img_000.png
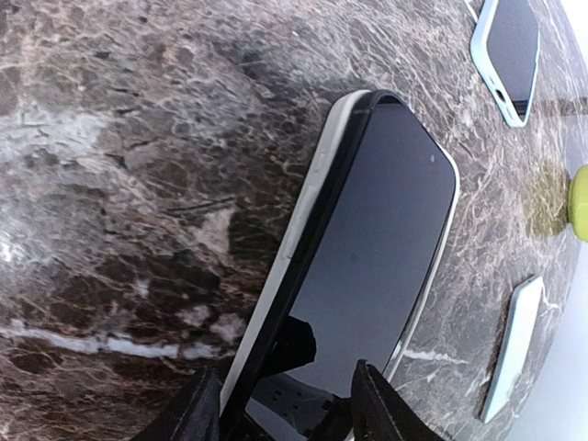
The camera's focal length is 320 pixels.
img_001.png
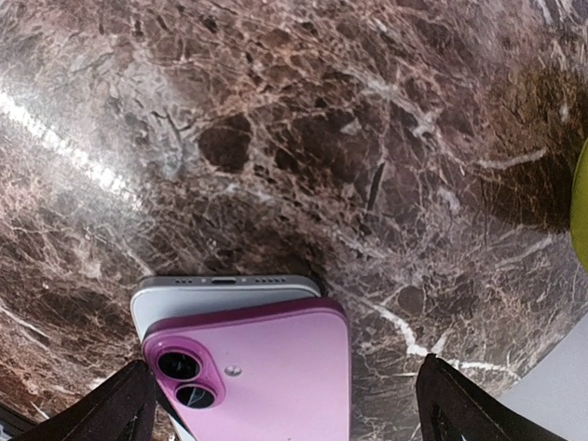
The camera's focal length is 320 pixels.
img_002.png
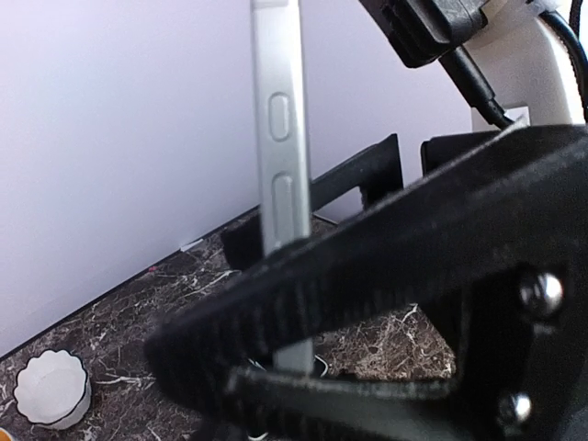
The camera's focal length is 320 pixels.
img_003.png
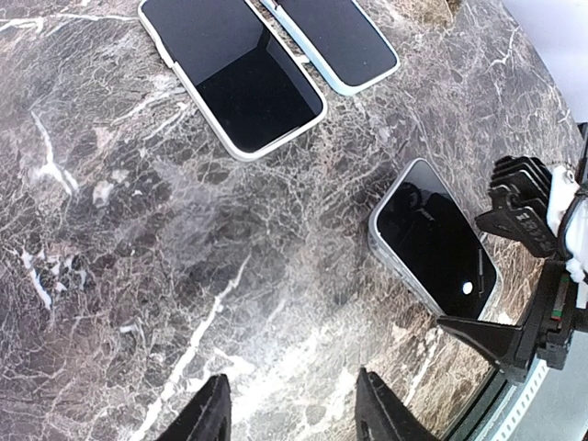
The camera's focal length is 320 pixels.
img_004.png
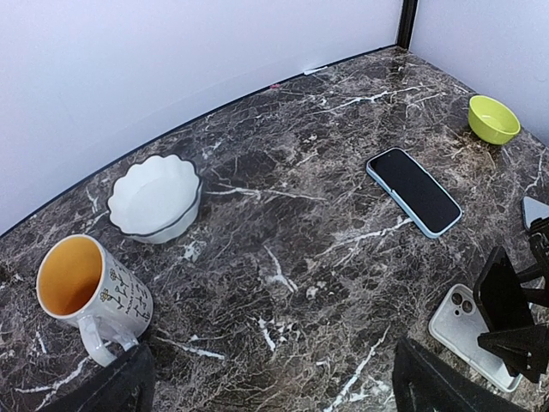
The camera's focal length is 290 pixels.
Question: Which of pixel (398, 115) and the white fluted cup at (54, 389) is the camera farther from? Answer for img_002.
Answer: pixel (398, 115)

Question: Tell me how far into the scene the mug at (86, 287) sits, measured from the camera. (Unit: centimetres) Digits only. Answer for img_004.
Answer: 27.9

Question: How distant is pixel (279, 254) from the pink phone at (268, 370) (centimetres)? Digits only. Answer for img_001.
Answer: 4.0

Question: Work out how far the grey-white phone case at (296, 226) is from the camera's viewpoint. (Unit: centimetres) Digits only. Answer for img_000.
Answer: 10.8

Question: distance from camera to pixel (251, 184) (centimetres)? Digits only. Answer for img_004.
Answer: 42.3

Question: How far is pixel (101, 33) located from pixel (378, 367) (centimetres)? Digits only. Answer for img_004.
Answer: 57.2

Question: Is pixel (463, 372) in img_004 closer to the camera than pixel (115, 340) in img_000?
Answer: Nope

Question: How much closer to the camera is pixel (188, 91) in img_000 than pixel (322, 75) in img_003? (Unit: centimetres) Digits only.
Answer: 12.8

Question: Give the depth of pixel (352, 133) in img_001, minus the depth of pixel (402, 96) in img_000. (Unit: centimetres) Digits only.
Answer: -3.6

